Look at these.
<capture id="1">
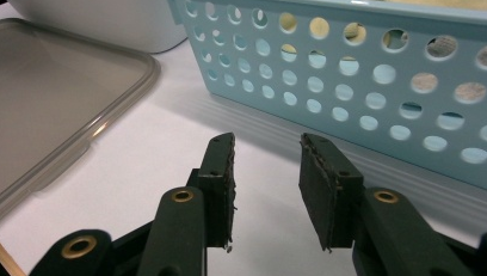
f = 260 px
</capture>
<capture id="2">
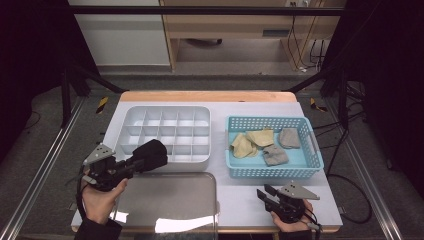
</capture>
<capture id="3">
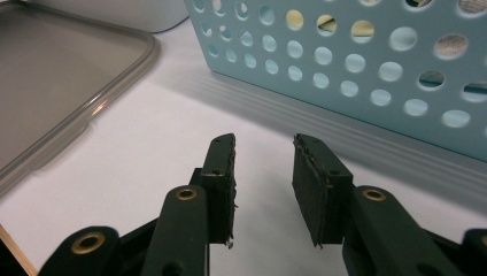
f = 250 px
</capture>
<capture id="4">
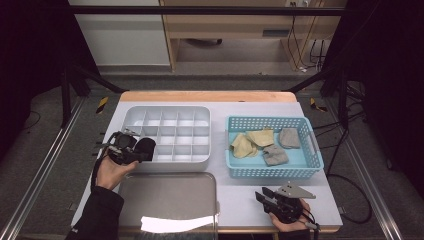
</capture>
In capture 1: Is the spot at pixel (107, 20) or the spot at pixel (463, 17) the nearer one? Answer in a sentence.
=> Between the spot at pixel (107, 20) and the spot at pixel (463, 17), the one closer to the camera is the spot at pixel (463, 17).
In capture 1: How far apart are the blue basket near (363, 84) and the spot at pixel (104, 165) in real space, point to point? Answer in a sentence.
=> The blue basket near (363, 84) and the spot at pixel (104, 165) sit about 160 millimetres from each other.
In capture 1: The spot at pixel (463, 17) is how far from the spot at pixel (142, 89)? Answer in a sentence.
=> The actual distance between the spot at pixel (142, 89) and the spot at pixel (463, 17) is close to 201 millimetres.
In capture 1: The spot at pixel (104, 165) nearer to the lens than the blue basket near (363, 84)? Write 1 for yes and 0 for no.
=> 0
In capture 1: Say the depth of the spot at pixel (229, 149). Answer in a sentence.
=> As far as I can tell, the spot at pixel (229, 149) is 88 millimetres from the camera.
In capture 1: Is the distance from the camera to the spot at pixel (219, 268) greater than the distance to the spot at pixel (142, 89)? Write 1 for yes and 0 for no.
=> 0
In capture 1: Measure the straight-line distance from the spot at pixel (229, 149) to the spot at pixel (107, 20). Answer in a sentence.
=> The spot at pixel (229, 149) and the spot at pixel (107, 20) are 228 millimetres apart.
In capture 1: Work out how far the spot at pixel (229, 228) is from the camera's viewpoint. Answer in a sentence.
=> From the lens, the spot at pixel (229, 228) is about 80 millimetres away.
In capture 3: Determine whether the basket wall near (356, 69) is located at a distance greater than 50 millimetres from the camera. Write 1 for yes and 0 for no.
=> 1
